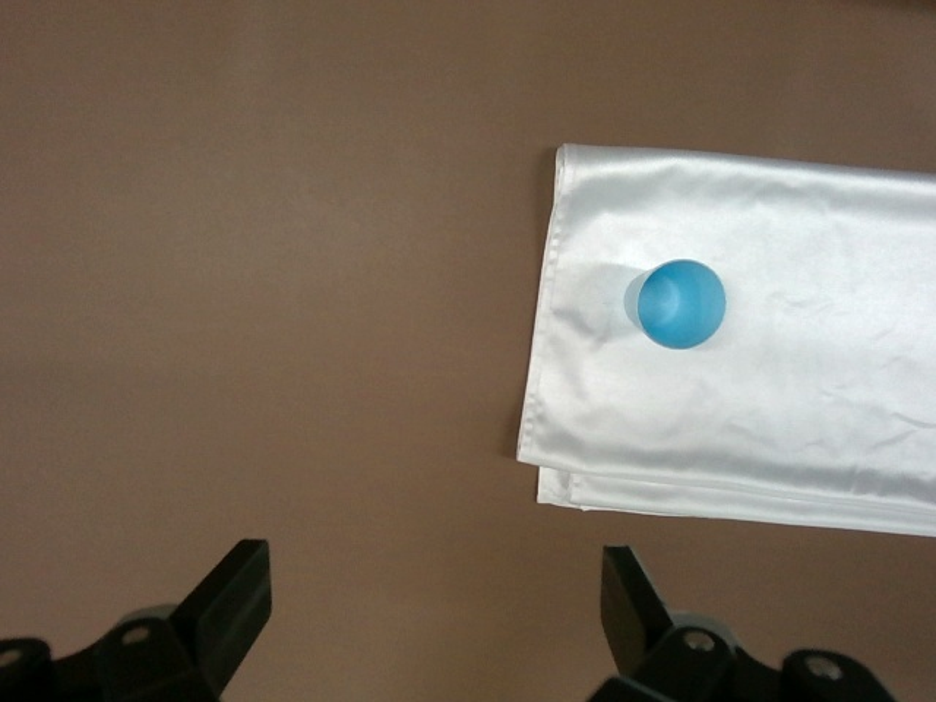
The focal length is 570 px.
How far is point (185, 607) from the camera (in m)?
0.116
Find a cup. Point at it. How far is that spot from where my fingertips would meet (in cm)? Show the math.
Where the fingertips would meet: pixel (437, 571), depth: about 16.4 cm
Cup: pixel (674, 300), depth: about 46.9 cm
Ahead = object depth - fingertip depth = 46.9 - 16.4 = 30.5 cm
Right of the fingertips: about 17.8 cm
Down from the fingertips: about -10.9 cm
Straight-line distance = sqrt(ahead^2 + right^2 + down^2) = sqrt(30.5^2 + 17.8^2 + (-10.9)^2) = 37.0 cm
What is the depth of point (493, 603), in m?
0.602
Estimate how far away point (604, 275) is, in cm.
55.1
